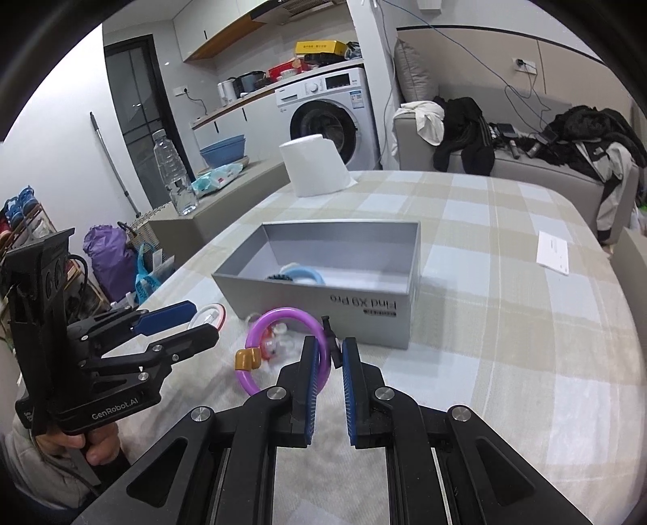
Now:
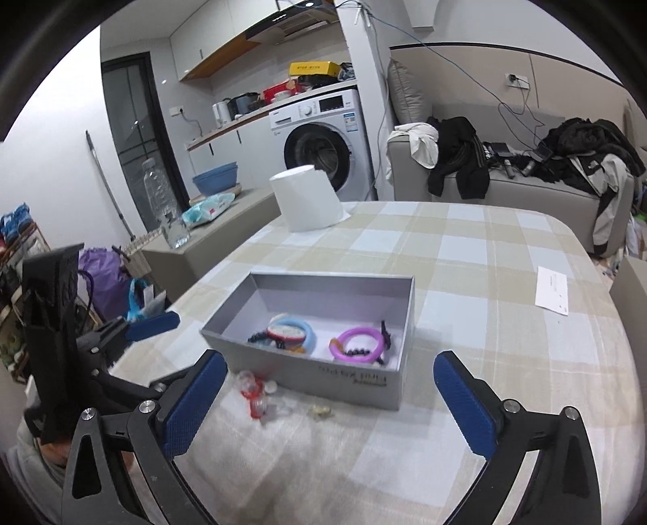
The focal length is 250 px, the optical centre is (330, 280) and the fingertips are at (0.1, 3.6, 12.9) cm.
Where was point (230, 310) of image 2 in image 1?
[242, 257]
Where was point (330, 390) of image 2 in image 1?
[340, 327]
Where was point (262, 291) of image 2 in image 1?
[273, 243]
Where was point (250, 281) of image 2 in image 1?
[262, 232]
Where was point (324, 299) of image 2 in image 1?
[333, 247]
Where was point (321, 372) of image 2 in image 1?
[332, 303]
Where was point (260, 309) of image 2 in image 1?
[271, 261]
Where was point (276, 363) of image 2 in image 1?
[287, 297]
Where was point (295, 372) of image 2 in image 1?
[305, 306]
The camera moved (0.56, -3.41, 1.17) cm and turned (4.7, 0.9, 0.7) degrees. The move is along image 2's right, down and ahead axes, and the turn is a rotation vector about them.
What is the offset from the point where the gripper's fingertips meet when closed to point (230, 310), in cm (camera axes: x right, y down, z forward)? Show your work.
In image 1: (242, 257)
Lens distortion: too large to triangulate
Estimated depth ≈ 24.9 cm
Right of the camera ≈ -10.7 cm
Down from the camera ≈ 3.2 cm
From the fingertips = (right, down, depth) - fingertips = (-10.7, 3.2, 24.9) - (0.1, 3.6, 12.9) = (-10.8, -0.4, 12.0) cm
Would the fingertips close on that exact spot? no
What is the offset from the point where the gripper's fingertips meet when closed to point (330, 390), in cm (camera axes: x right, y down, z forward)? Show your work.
In image 1: (340, 327)
Lens distortion: too large to triangulate
Estimated depth ≈ 18.4 cm
Right of the camera ≈ -0.1 cm
Down from the camera ≈ 8.7 cm
From the fingertips = (right, down, depth) - fingertips = (-0.1, 8.7, 18.4) - (0.1, 3.6, 12.9) = (-0.2, 5.1, 5.5) cm
Would the fingertips close on that exact spot? no
